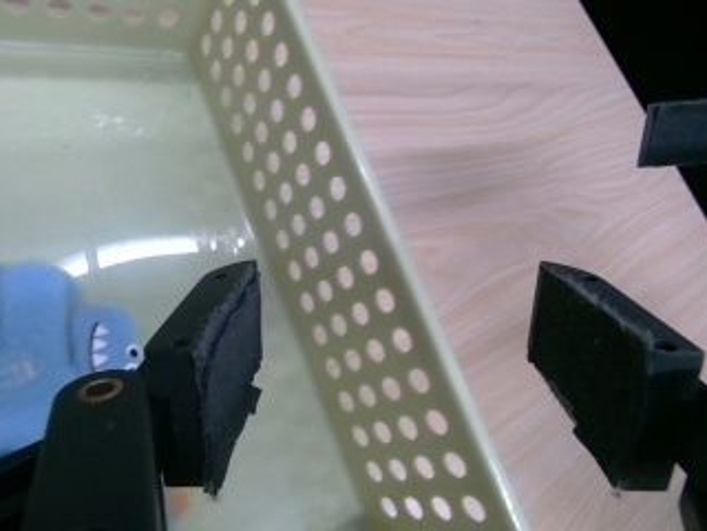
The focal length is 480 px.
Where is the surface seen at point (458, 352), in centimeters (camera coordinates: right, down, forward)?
(6.0, 5.0, 27.4)

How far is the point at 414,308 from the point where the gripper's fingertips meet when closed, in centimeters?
5.2

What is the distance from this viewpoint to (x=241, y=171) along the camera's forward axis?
230mm

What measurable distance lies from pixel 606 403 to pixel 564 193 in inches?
14.08

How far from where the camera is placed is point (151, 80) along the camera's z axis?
0.233 metres

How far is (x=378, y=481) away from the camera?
19.6 cm

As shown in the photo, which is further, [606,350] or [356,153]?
[356,153]

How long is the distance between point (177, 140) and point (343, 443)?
0.160 m

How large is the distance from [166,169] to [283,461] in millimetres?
140

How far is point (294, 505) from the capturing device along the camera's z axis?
19.8 cm

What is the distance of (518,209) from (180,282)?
0.251 metres

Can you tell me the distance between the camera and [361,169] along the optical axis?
0.559 ft

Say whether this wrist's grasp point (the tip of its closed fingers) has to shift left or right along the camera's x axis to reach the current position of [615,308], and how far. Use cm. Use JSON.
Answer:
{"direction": "right", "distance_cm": 3.3}

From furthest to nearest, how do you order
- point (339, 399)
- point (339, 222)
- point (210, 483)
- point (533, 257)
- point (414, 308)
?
point (533, 257) → point (339, 399) → point (339, 222) → point (414, 308) → point (210, 483)

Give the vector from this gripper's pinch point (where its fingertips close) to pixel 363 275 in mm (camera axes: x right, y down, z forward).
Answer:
(-6, -4, 66)

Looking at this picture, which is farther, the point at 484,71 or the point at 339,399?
the point at 484,71

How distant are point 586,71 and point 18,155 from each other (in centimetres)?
52.9

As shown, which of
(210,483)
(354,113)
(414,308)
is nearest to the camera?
(210,483)

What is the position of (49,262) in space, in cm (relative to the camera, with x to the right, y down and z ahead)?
(-11.7, -0.1, 18.4)

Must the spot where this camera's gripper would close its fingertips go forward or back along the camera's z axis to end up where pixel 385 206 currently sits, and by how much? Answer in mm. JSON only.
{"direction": "forward", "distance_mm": 56}

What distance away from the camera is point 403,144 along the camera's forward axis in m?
0.315

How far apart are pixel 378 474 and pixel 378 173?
17.2 centimetres

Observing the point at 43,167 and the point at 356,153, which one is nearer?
the point at 356,153

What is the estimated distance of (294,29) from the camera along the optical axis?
7.18 inches

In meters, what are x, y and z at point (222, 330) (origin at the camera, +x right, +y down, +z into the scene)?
(-0.021, 0.011, 0.078)

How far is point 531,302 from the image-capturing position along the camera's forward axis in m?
0.324

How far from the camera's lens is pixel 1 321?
156 mm
